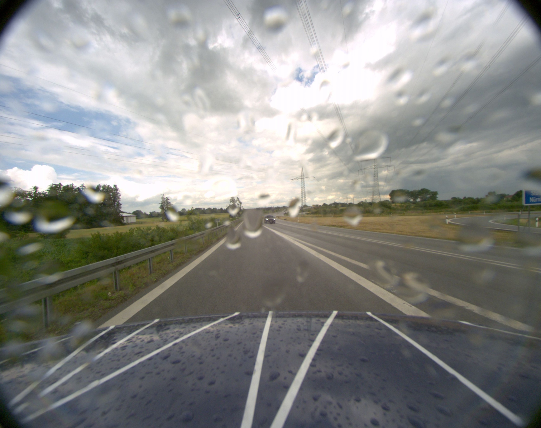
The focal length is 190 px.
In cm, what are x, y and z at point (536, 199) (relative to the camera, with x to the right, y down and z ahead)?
(1264, -79, 905)

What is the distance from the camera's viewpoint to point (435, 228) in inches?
774

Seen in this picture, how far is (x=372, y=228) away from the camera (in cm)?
2153

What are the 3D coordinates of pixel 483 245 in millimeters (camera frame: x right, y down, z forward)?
(10340, 1450, 9257)

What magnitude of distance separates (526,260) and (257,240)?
11.2 m

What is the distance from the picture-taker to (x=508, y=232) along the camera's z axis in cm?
1451

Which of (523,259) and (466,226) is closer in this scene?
(523,259)

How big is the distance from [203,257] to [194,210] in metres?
11.8

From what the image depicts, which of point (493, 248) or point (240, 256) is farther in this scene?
point (493, 248)

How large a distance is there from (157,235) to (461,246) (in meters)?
17.7

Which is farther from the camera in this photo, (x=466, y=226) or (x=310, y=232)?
(x=466, y=226)

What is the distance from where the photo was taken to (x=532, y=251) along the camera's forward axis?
25.5 ft

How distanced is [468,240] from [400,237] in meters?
3.49

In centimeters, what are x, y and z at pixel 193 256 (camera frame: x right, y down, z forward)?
(-339, 176, 820)

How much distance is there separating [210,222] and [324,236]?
558 inches

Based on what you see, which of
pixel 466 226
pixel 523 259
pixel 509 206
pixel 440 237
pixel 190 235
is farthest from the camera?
pixel 509 206

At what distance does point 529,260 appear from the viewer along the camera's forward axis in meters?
6.34

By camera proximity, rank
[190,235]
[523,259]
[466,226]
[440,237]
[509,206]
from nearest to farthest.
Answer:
[523,259] → [440,237] → [190,235] → [466,226] → [509,206]

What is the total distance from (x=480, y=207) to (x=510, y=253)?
98.2 m

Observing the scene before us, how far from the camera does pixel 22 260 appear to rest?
24.5ft

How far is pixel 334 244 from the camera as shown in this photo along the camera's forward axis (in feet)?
32.7

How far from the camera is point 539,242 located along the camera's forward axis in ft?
32.2

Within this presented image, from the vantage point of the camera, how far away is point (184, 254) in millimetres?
8786
